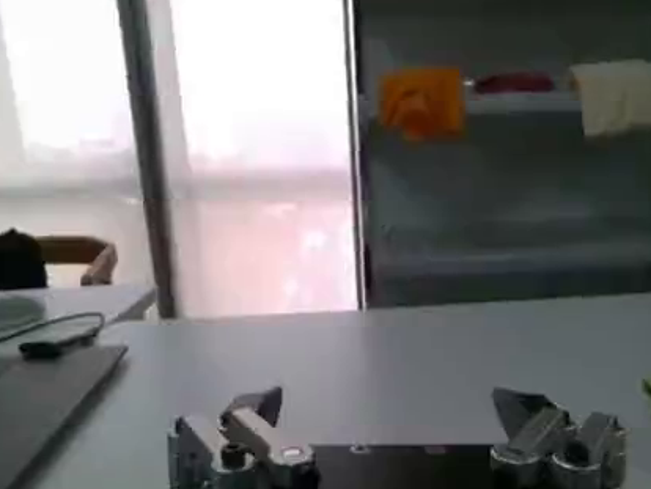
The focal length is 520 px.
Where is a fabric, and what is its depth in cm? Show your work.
Position in the image: (420, 91)
Endpoints: (379, 104), (464, 104)
Size in pixels = 464 − 379 = 85 px
Real size ≈ 18.4 cm
Distance = focal length × real size / size in pixels = 520 × 18.4 / 85 = 112.6 cm
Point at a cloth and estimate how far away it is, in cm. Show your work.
Position in the image: (623, 88)
Endpoints: (617, 62), (625, 131)
Size in pixels = √((625 − 617)² + (131 − 62)²) = 69 px
Real size ≈ 14.9 cm
Distance = focal length × real size / size in pixels = 520 × 14.9 / 69 = 112.3 cm
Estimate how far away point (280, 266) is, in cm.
178.2
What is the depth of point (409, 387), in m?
0.45
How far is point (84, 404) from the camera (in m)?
0.44
